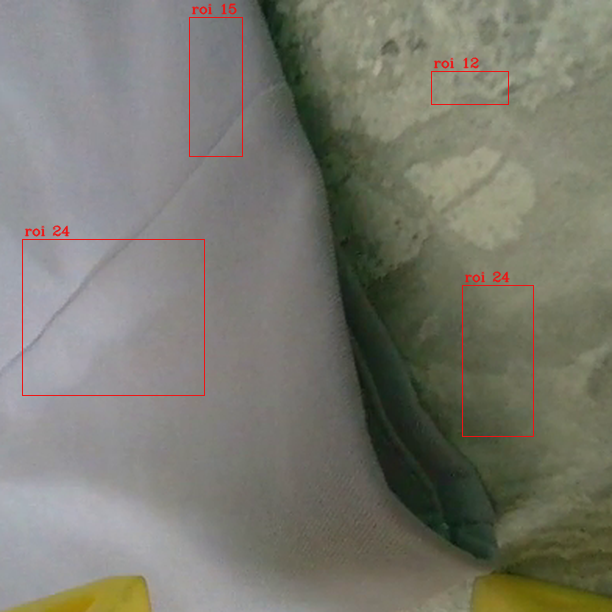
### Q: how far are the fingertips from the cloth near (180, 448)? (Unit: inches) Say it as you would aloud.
Two inches.

